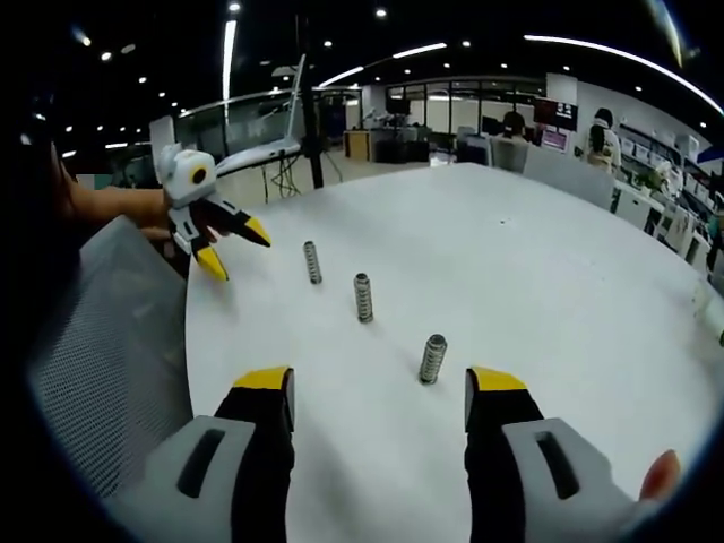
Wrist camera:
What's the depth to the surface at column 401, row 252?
Close to 14.4 inches.
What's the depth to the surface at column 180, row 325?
Close to 11.0 inches.
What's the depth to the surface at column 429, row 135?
Close to 187.1 inches.
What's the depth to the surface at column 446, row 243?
Close to 15.1 inches.
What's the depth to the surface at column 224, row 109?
Close to 154.9 inches.
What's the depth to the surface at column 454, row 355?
Close to 8.1 inches.
